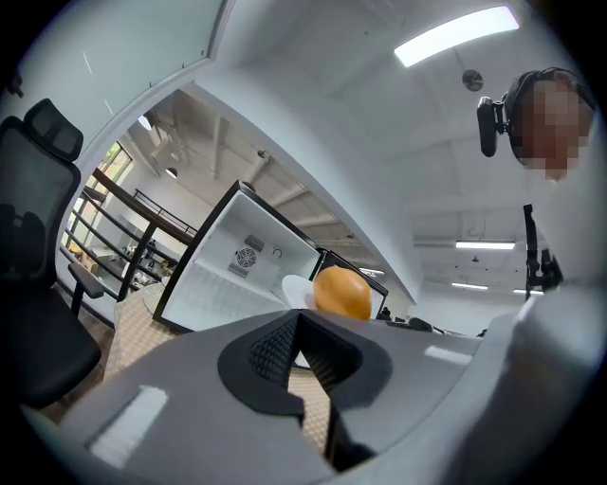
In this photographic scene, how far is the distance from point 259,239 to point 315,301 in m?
0.498

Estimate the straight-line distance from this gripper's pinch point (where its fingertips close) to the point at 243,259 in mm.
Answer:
543

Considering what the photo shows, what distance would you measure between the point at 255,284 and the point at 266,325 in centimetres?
59.6

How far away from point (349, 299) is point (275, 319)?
0.103 m

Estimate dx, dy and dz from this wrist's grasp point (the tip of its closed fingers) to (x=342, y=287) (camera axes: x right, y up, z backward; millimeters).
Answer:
(41, -3, -55)

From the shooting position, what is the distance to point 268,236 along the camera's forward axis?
2.097 feet

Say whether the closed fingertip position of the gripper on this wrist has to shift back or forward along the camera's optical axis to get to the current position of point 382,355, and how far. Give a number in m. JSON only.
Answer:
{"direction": "back", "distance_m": 0.061}

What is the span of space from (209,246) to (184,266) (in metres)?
0.214

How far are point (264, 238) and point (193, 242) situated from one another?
33.8cm

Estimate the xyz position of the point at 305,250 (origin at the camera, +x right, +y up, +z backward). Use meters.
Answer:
(0.015, -0.037, -0.575)

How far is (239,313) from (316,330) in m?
0.636

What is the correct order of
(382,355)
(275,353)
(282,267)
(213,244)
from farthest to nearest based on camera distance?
(282,267) → (213,244) → (275,353) → (382,355)

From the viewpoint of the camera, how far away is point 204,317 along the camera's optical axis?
402 millimetres

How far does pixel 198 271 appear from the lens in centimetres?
48.7

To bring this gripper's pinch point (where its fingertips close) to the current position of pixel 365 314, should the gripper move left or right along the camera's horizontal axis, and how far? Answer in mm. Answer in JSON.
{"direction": "right", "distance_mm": 70}

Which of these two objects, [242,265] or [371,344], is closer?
[371,344]

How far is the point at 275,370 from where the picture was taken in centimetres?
7.0

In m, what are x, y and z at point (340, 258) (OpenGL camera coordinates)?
(0.153, -0.066, -0.550)

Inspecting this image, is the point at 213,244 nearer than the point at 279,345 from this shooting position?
No

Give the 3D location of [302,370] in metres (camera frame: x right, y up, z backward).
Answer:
(0.000, -0.490, -0.432)

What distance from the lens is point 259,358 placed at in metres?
0.059

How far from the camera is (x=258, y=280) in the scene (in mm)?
631

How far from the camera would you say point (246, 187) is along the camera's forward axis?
390 millimetres

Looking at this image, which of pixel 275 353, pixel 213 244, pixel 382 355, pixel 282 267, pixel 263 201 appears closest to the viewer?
pixel 382 355

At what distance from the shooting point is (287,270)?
64.2 centimetres

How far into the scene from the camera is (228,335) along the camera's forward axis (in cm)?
6.3

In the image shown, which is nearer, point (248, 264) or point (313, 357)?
point (313, 357)
